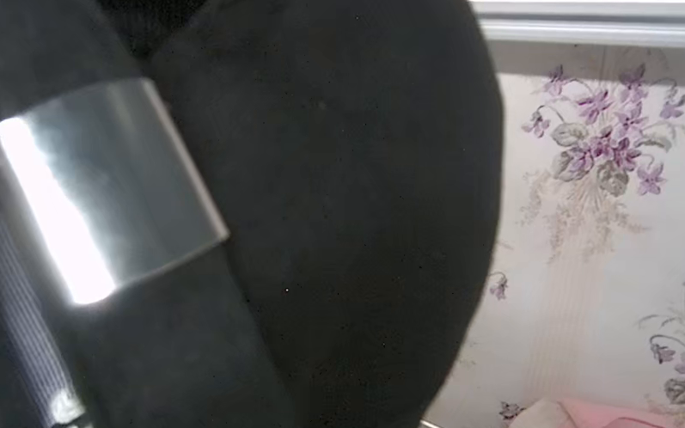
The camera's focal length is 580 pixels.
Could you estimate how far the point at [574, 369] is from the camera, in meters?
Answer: 0.576 meters from the camera.
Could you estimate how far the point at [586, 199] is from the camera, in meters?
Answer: 0.540 meters from the camera.
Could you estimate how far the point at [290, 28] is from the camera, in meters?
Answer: 0.083 meters from the camera.
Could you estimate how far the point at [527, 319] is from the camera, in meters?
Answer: 0.587 meters from the camera.
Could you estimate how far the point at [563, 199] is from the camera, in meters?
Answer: 0.550 meters from the camera.
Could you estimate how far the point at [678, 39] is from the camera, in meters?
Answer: 0.432 meters from the camera.
